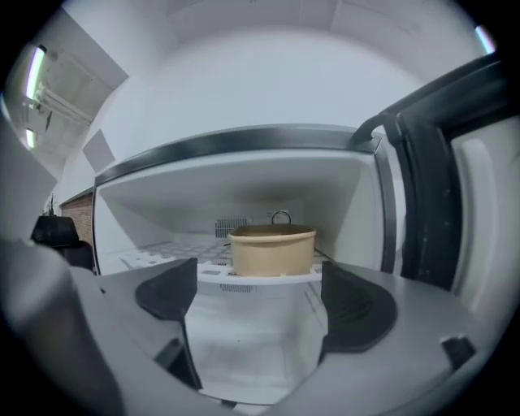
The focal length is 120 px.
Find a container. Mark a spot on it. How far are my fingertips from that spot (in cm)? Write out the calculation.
Where the fingertips would meet: pixel (253, 263), depth: about 10.7 cm
Container: pixel (272, 250), depth: about 11.6 cm
Forward = object depth - fingertip depth = 11.6 - 10.7 = 0.9 cm
Right of the fingertips: about 1.9 cm
Down from the fingertips: about -0.9 cm
Total distance = sqrt(forward^2 + right^2 + down^2) = sqrt(0.9^2 + 1.9^2 + (-0.9)^2) = 2.3 cm
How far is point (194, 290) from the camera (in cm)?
7.0
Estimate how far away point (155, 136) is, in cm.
42.9
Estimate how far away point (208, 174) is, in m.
0.118
